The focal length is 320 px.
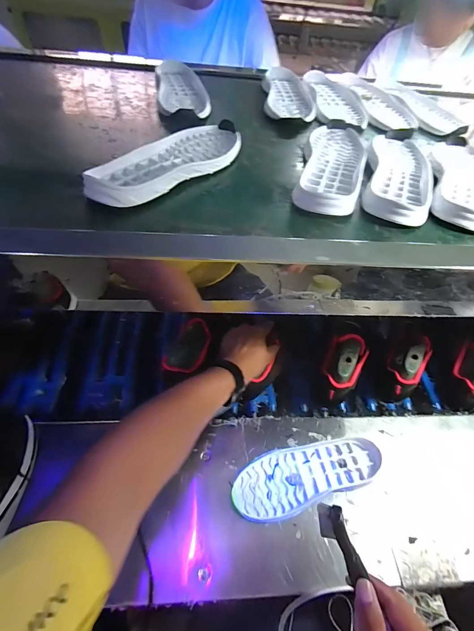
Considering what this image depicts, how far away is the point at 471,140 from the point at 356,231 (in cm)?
54.5

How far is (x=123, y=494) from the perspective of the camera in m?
0.288

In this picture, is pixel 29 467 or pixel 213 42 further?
pixel 213 42

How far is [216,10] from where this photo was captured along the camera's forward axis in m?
1.057

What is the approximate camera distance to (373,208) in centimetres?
41.9

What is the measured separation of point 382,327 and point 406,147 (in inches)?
13.48

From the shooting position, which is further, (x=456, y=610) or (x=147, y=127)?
(x=456, y=610)

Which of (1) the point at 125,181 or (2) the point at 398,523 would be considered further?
(2) the point at 398,523

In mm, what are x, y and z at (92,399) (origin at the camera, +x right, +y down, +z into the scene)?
(-279, 163, 619)

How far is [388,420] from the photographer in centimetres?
58.9

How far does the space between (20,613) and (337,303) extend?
2.351 ft

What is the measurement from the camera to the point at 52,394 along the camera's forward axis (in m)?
0.610

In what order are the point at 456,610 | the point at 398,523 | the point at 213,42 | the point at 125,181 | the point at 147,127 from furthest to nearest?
the point at 213,42
the point at 456,610
the point at 147,127
the point at 398,523
the point at 125,181

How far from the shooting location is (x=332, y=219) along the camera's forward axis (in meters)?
0.409

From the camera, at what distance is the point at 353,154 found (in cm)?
52.2

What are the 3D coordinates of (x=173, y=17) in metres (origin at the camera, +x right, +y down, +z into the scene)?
(-0.209, -0.986, 1.060)

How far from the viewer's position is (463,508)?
514mm

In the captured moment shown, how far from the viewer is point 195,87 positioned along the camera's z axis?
65.1 cm

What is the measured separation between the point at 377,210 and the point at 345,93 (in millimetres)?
436

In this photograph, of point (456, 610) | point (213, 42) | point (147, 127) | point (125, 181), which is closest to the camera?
point (125, 181)

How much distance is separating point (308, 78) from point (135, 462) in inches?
33.02

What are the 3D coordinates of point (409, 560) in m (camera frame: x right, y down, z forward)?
(0.244, 0.347, 0.454)

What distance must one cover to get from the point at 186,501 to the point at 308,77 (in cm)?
89.1
